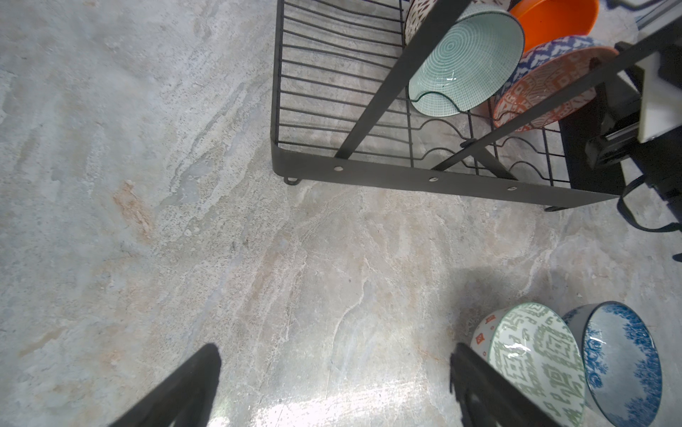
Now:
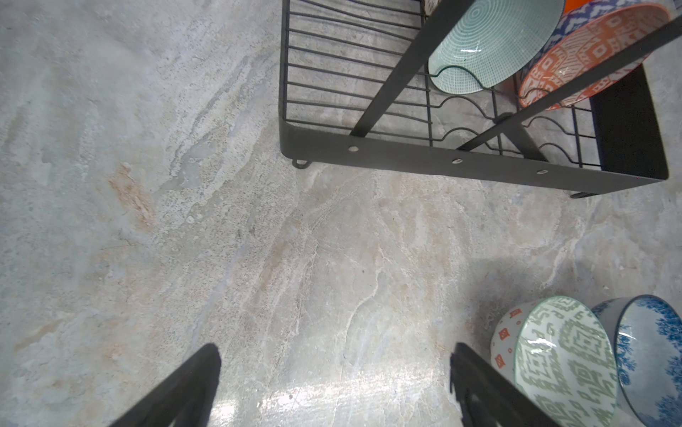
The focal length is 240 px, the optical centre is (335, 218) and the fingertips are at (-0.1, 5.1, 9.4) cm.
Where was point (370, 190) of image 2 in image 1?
[356, 205]
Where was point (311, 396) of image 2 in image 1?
[299, 399]
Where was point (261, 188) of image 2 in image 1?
[255, 203]
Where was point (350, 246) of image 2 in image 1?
[337, 257]
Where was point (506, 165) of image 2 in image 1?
[479, 183]
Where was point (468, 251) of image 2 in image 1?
[449, 261]
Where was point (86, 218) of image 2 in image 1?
[91, 231]
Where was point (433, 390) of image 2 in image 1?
[416, 394]
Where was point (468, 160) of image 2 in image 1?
[443, 178]
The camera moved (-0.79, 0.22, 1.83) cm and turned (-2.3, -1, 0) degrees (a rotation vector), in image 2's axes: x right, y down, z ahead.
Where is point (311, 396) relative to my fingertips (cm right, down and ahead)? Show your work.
Match in image 1: (299, 399)
Lens distortion: small
With the camera's turn undone = (299, 399) rotated by (2.3, 1, 0) degrees = (304, 384)
Parallax in y = 384 - 396 = -12 px
Pixels from centre = 384 - 218 = 166 px
Depth = (focal length * move down - pixels from centre * move ahead) / parallax = (240 * 0.22 - 166 * 1.83) / (-12) = (52.8 - 303.78) / (-12) = -250.98 / (-12) = 20.9 cm
Right of the camera ~ -2.1 cm
Down from the camera ~ 14.5 cm
From the fingertips = (right, down, depth) - fingertips = (-2.1, 14.5, 20.9) - (-0.1, 5.1, 9.4) = (-2.0, 9.4, 11.5) cm
Would the fingertips close on that exact spot? no
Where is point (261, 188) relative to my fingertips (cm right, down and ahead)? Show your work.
Match in image 1: (255, 203)
Lens distortion: small
With the camera's turn undone = (255, 203) rotated by (2.3, 1, 0) degrees = (259, 193)
Parallax in y = 193 - 188 = 5 px, too small to triangulate
Estimated depth ~ 22.3 cm
Right of the camera ~ -6.9 cm
Down from the camera ~ -2.6 cm
From the fingertips = (right, down, depth) - fingertips = (-6.9, -2.6, 22.3) - (-0.1, 5.1, 9.4) = (-6.8, -7.7, 12.9) cm
Would the fingertips close on that exact spot? no
